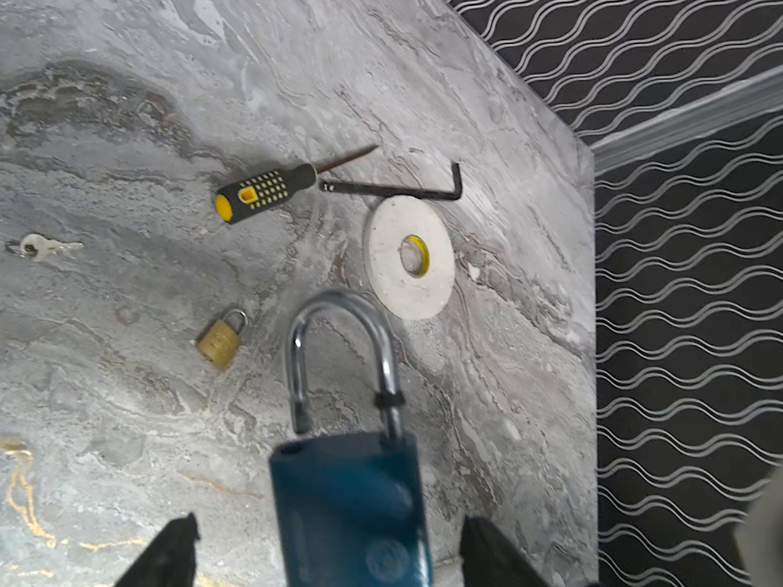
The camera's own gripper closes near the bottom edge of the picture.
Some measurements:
(1) How far must the end effector travel sideways and vertically to aim directly at the black-and-yellow screwdriver in centimeters? Roughly is fine. Answer in a sentence.
Solution: Correction is 4 centimetres left and 1 centimetre up.
(2) Robot, is the white tape roll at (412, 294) under 25 centimetres from your finger tips? True or false?
Solution: false
(3) Fingers closer to the brass padlock at (221, 342) or the blue padlock at (348, 488)? Tell me briefly.
Solution: Should be the blue padlock.
(4) what's the forward distance to the black-and-yellow screwdriver from the fingertips along the tool axis
I need it in centimeters. Roughly is fine. Tell me briefly.
Solution: About 26 centimetres, forward only.
